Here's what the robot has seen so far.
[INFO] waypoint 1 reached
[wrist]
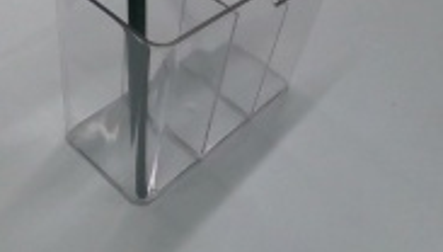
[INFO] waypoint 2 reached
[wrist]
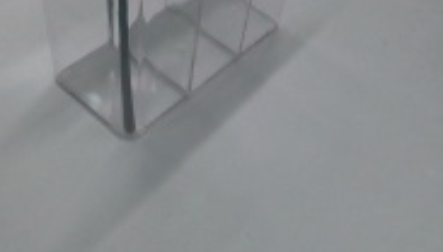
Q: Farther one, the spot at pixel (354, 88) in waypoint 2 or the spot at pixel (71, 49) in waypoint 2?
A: The spot at pixel (354, 88) in waypoint 2.
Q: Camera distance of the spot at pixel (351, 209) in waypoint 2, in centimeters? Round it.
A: Around 24 cm.
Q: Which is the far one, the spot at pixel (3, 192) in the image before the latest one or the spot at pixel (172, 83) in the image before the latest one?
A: The spot at pixel (3, 192) in the image before the latest one.
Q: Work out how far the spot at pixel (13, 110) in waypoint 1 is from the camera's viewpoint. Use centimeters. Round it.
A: Around 27 cm.
